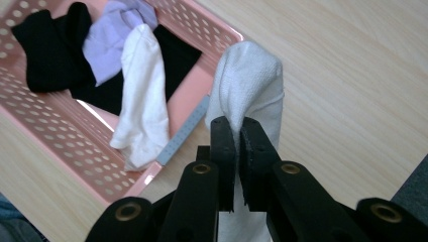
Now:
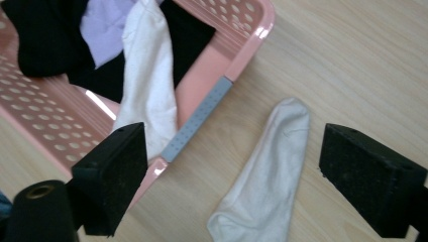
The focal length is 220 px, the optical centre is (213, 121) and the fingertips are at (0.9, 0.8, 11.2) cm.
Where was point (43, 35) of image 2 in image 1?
[50, 56]
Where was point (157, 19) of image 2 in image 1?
[152, 44]
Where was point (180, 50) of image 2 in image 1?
[171, 70]
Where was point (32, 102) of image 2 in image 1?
[41, 115]
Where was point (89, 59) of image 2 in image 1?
[90, 77]
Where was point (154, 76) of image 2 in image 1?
[149, 92]
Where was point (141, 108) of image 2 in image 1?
[138, 120]
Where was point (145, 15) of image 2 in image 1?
[141, 41]
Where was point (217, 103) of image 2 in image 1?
[202, 115]
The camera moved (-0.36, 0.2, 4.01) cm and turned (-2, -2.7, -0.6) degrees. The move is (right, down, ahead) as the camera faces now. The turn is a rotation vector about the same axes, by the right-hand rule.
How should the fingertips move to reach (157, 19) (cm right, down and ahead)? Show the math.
Match in image 1: (152, 44)
Lens distortion: small
Corrected for the turn = (152, 44) rotated by (2, 2.7, 0.6) degrees = (163, 36)
Disparity in y = 36 - 19 = 17 px
Pixels from centre = 36 - 121 = -85 px
Depth = (focal length · move down - pixels from centre · move ahead) / disparity = (220 · 0.2 - (-85) · 4.01) / 17 = (44 - (-340.85)) / 17 = 384.85 / 17 = 22.6 cm
Right of the camera = (x - centre x) · depth / focal length = (157 - 213) · 22.6 / 220 = -5.8 cm
Down from the camera = (y - centre y) · depth / focal length = (19 - 121) · 22.6 / 220 = -10.5 cm
From the fingertips = (right, down, depth) - fingertips = (-5.8, -10.5, 22.6) - (0.9, 0.8, 11.2) = (-6.7, -11.3, 11.4) cm
If I closed now, would that point be between the fingertips? no
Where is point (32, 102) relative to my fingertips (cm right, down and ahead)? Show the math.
Match in image 1: (41, 115)
Lens distortion: small
Corrected for the turn = (41, 115) rotated by (2, 2.7, 0.6) degrees = (57, 106)
Disparity in x = 57 - 32 = 25 px
Pixels from centre = 57 - 213 = -156 px
Depth = (focal length · move right - pixels from centre · move ahead) / disparity = (220 · (-0.36) - (-156) · 4.01) / 25 = (-79.2 - (-625.56)) / 25 = 546.36 / 25 = 21.9 cm
Right of the camera ≈ -18.2 cm
Down from the camera ≈ -1.9 cm
From the fingertips = (right, down, depth) - fingertips = (-18.2, -1.9, 21.9) - (0.9, 0.8, 11.2) = (-19.1, -2.7, 10.7) cm
If I closed now, would that point be between the fingertips? no
